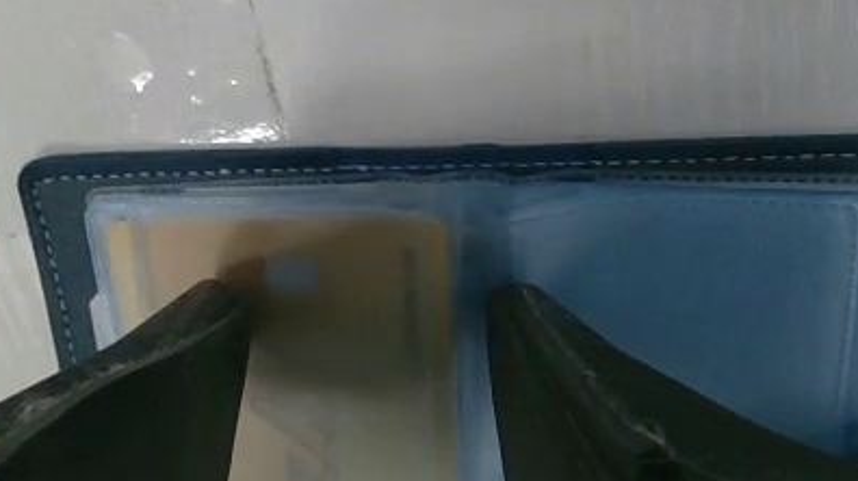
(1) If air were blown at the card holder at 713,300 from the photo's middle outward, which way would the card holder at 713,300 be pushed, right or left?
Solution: right
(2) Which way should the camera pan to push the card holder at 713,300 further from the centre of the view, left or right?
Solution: left
